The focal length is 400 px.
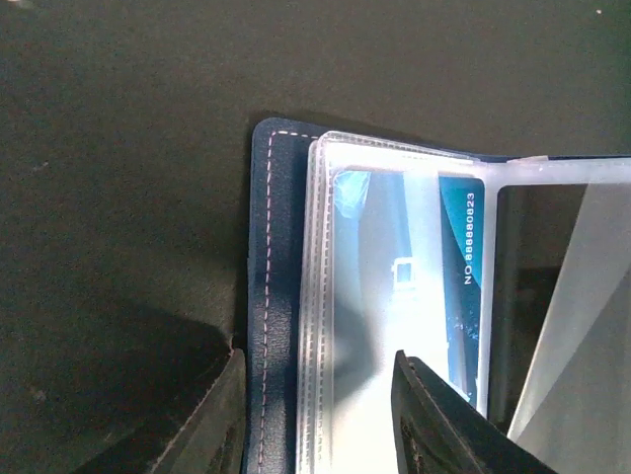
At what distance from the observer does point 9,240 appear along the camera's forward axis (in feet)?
0.246

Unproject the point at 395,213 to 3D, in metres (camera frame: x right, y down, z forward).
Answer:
(0.021, -0.006, 0.106)

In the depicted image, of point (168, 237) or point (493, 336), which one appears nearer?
point (168, 237)

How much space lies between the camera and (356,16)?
0.349 ft

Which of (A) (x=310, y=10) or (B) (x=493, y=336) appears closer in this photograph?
(A) (x=310, y=10)

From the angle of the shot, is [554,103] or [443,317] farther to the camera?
[554,103]

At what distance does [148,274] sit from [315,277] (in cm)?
3.8

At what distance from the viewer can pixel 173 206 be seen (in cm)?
8.8

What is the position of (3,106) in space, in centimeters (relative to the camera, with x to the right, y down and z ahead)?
(-5.8, -2.4, 7.3)

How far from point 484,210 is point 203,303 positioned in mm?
87

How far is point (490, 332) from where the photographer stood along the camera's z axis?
12.9 centimetres

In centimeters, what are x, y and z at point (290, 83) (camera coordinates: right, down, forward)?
(-0.6, -3.8, 9.9)

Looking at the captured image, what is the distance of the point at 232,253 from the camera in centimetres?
9.6

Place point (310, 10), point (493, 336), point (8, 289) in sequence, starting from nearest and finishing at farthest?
1. point (8, 289)
2. point (310, 10)
3. point (493, 336)

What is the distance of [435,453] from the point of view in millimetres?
64

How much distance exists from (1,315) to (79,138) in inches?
1.47

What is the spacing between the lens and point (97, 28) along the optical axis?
79mm

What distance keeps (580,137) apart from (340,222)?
124mm

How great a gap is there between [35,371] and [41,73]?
5.8 cm

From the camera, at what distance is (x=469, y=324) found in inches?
4.85

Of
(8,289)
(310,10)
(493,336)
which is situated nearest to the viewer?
(8,289)

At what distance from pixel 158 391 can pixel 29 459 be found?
0.026 meters

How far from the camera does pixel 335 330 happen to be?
0.101 metres
